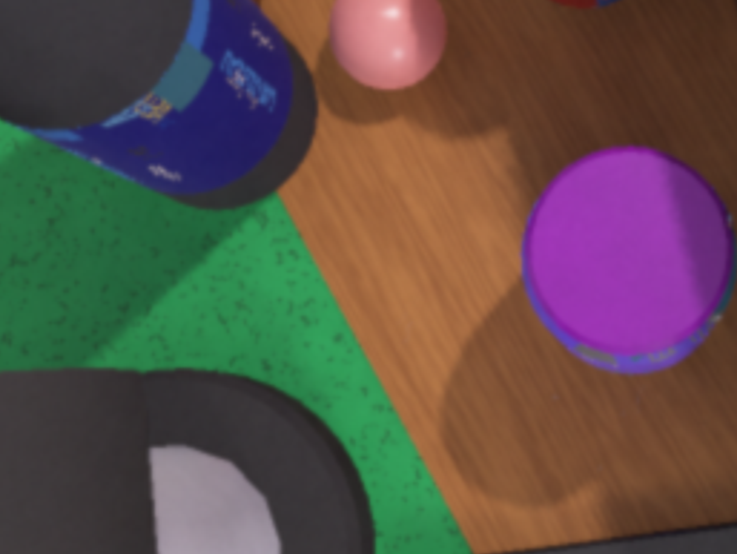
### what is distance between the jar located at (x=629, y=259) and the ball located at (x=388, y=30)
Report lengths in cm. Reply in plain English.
The distance is about 14.0 centimeters.

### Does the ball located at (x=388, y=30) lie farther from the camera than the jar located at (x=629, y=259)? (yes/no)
yes

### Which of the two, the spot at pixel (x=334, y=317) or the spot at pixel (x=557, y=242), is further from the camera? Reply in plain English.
Probably the spot at pixel (x=334, y=317).

